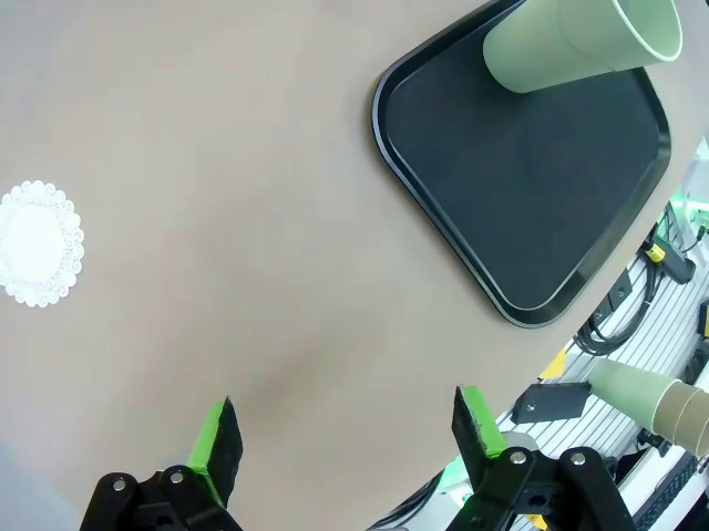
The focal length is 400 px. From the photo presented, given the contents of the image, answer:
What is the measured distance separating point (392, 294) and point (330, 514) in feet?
0.712

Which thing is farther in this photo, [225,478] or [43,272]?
[43,272]

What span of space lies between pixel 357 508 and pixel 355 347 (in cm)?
16.5

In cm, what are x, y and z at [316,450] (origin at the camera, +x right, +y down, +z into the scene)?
(-3.0, 15.3, 31.5)

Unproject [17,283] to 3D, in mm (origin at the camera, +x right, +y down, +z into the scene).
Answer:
(-264, 11, 238)

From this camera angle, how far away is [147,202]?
0.259 m

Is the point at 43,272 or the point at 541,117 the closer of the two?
the point at 43,272

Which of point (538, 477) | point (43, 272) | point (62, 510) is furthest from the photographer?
point (62, 510)

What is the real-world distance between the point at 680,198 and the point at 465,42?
595mm

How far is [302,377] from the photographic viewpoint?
0.304m

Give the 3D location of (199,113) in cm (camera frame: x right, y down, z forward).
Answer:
(-10.8, -11.2, 25.8)

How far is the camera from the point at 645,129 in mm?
354

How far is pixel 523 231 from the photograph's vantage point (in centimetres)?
32.7

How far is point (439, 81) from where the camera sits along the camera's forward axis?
0.293m

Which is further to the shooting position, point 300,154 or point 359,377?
point 359,377

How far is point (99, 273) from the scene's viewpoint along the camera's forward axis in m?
0.256

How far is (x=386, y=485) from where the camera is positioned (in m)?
0.336

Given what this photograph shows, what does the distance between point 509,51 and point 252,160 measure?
0.213 meters

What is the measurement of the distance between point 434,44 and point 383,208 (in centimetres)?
14.0

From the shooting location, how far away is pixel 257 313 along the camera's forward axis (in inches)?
11.37

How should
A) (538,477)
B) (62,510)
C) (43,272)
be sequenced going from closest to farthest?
(538,477)
(43,272)
(62,510)

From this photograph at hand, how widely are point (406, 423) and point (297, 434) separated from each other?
0.094 metres

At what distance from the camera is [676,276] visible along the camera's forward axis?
1.798 feet
